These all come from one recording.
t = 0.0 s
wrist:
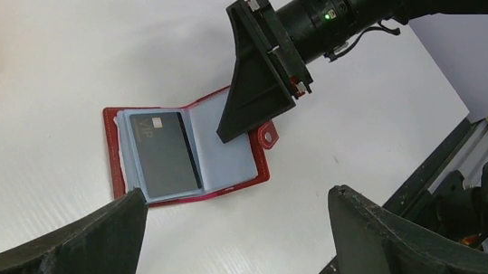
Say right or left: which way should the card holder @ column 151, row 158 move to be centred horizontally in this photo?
Right.
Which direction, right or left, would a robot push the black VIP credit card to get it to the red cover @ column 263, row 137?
Right.
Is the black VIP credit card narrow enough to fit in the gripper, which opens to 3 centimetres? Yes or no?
No.
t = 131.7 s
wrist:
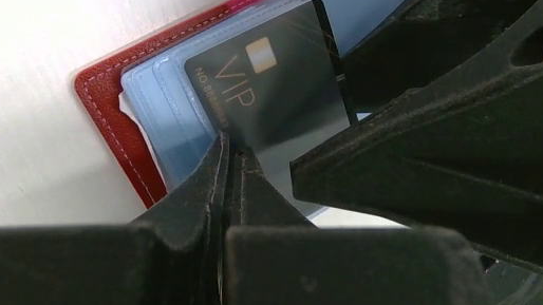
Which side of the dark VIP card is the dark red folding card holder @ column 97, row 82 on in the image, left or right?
Left.
